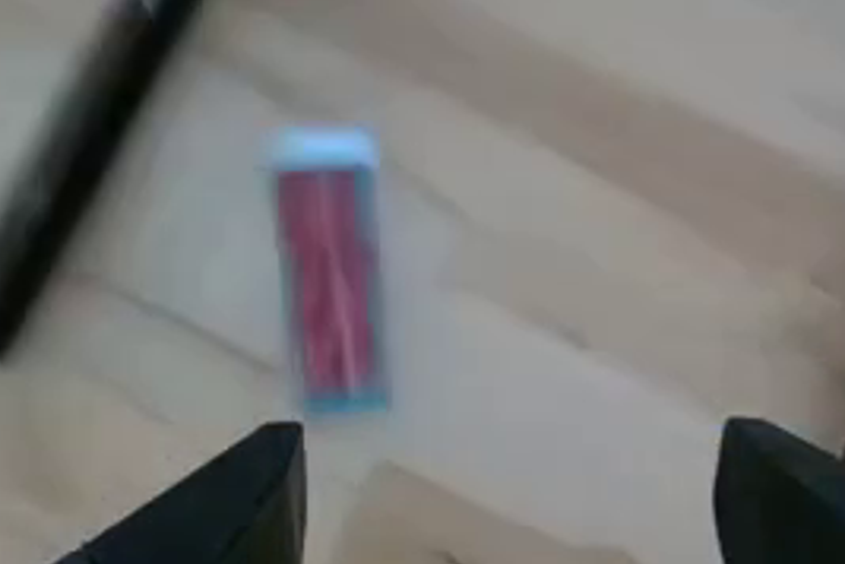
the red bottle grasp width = 0.9 inches
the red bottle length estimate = 2.6 inches
